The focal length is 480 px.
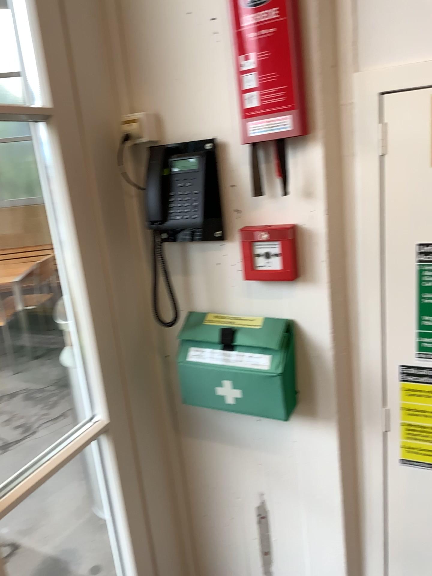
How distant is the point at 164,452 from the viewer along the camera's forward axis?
1.49 metres

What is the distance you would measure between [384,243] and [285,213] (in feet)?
0.78

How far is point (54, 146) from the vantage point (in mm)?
1100

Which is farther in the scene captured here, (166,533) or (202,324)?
(166,533)

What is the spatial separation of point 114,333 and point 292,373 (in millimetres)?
482

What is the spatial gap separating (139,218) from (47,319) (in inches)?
20.4

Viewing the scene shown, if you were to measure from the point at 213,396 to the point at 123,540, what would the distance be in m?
0.53

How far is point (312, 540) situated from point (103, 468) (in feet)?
2.09

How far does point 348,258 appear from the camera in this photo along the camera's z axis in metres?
1.16

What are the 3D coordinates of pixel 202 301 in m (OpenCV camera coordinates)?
(-0.03, 0.05, 1.33)

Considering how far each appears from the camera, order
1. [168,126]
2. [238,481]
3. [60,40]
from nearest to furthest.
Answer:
[60,40] < [168,126] < [238,481]

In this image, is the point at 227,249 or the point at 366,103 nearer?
the point at 366,103

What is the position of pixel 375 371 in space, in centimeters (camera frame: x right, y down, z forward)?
(40, 23, 121)

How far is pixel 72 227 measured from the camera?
1.15 metres

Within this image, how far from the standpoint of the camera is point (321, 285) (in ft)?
3.79

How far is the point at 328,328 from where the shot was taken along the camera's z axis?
1184 millimetres

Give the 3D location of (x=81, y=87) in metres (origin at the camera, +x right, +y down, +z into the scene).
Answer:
(-0.32, -0.46, 1.14)

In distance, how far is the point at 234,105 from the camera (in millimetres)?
1129

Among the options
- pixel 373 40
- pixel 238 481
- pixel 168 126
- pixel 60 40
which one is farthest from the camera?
pixel 238 481

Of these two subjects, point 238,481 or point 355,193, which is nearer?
point 355,193

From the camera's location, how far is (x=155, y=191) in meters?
1.18

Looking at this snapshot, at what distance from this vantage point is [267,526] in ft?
4.75

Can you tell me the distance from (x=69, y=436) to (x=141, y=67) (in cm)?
96
